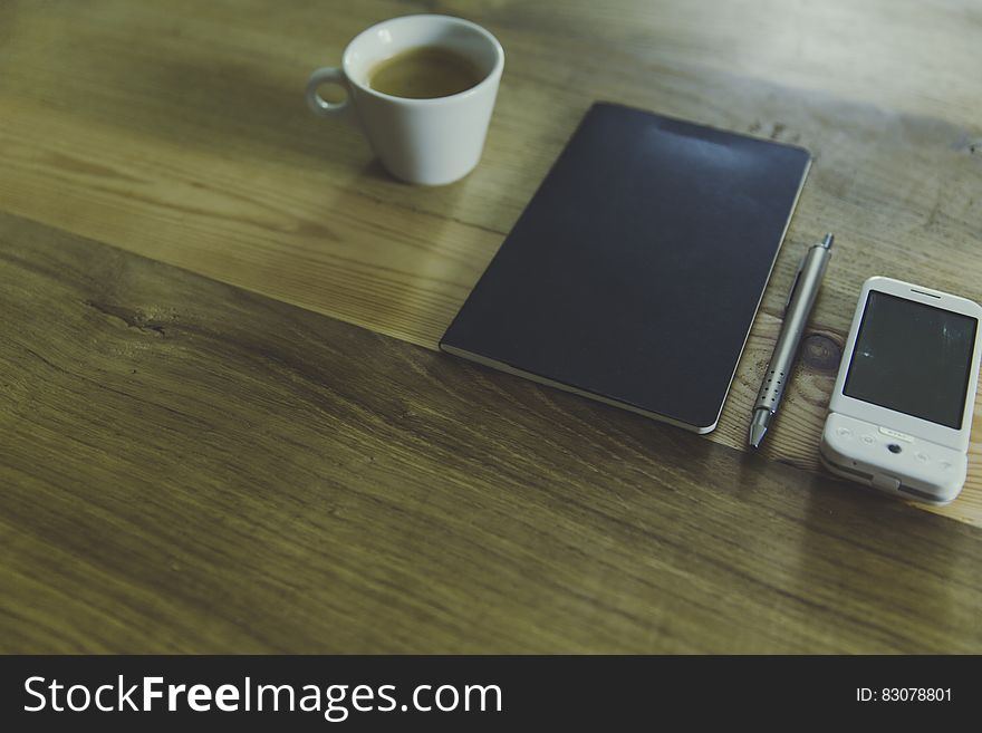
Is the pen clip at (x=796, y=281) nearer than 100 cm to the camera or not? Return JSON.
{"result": true}
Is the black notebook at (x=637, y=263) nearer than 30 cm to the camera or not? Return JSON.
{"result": false}
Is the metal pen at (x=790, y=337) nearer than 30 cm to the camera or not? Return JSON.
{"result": false}
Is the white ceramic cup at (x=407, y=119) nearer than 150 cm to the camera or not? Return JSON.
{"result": true}
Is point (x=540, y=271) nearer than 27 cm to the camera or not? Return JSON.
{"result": false}
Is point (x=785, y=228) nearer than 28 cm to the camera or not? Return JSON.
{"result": false}
